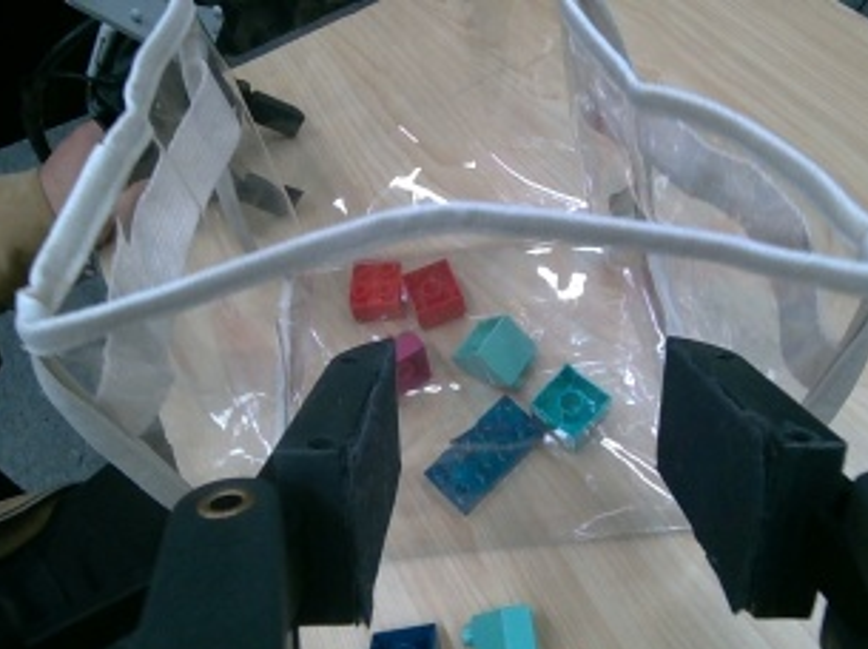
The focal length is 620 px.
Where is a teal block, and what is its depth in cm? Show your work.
Location: (570, 405)
Edge pixels: (549, 431), (592, 385)
Apparent size = sqrt((592 - 549)^2 + (431 - 385)^2) = 63 px
True size: about 3.5 cm
Depth = focal length * true size / apparent size = 620 * 3.5 / 63 = 34.4 cm
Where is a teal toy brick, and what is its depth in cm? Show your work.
Location: (496, 354)
Edge pixels: (483, 377), (512, 318)
Apparent size = sqrt((512 - 483)^2 + (377 - 318)^2) = 66 px
True size: about 3.7 cm
Depth = focal length * true size / apparent size = 620 * 3.7 / 66 = 34.8 cm
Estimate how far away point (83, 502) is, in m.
0.427
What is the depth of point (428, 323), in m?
0.381
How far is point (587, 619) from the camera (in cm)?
30.0
